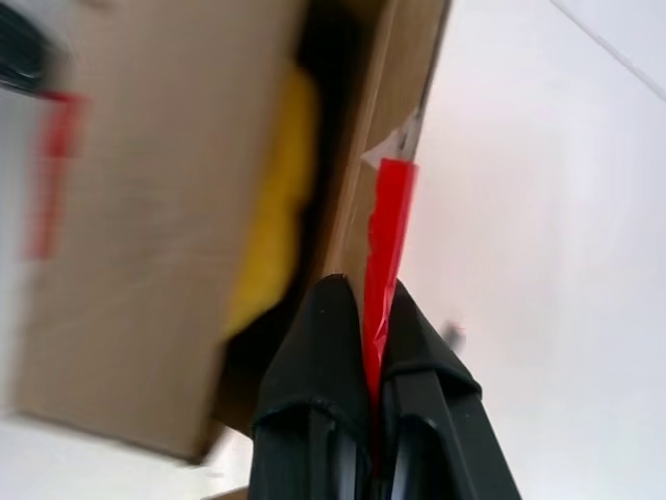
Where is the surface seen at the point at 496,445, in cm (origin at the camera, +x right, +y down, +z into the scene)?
(2.3, 2.7, 5.6)

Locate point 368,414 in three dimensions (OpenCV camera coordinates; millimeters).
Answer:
(6, 23, 56)

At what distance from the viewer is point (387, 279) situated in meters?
0.062

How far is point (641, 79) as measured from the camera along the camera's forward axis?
0.837ft

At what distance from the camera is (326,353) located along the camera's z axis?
6.0cm

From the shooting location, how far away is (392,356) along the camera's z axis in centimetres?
6.1

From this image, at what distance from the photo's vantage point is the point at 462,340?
23.3cm

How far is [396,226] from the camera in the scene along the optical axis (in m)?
0.062

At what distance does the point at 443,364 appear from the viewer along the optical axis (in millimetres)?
60

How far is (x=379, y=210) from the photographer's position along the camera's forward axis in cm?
6.3
